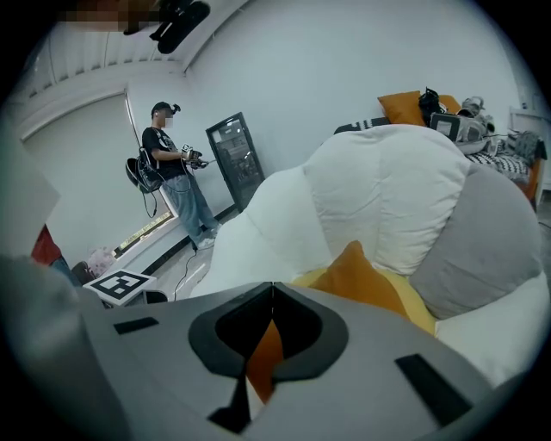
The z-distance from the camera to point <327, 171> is 33 centimeters.
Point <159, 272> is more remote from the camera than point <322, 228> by 88 centimeters.
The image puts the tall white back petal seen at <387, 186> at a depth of 24 centimeters.
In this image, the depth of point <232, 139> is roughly 107 centimeters.
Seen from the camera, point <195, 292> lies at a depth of 32 centimeters.
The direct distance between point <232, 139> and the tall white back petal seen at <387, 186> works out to 124 centimeters.
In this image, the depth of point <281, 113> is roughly 119 centimeters.
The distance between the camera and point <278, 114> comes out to 121 centimeters.
